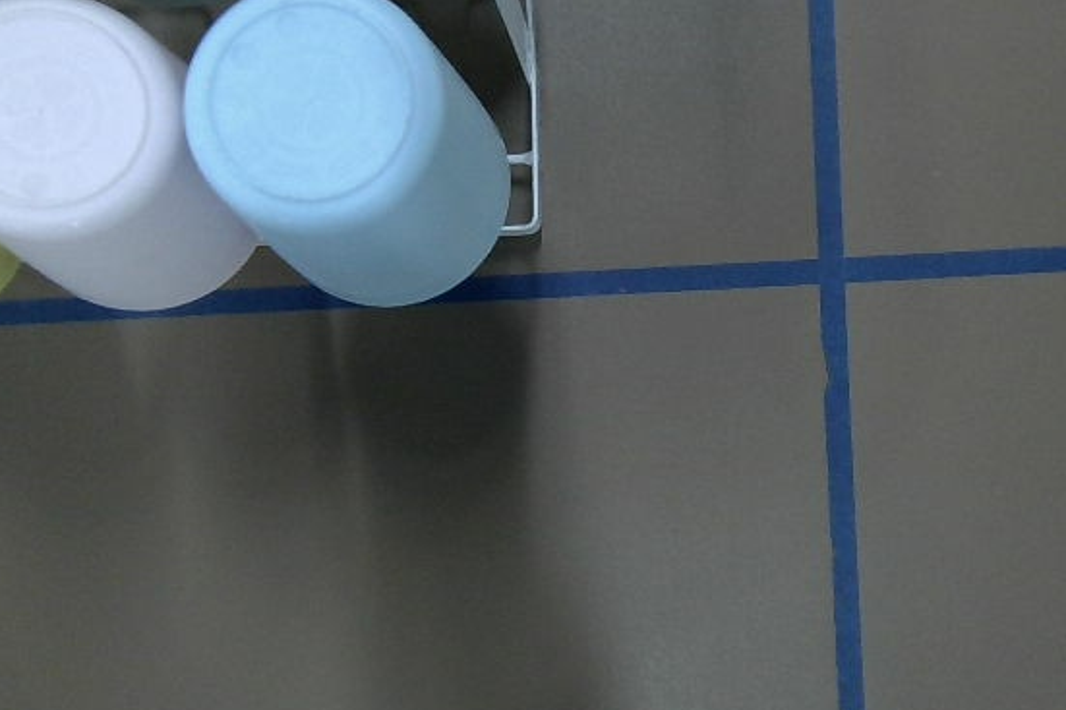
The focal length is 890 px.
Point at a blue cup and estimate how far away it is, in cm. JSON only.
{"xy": [347, 142], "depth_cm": 19.2}
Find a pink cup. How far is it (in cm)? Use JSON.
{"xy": [88, 142], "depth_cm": 19.8}
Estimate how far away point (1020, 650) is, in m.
0.34
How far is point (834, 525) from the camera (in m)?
0.35
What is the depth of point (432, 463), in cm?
35.3
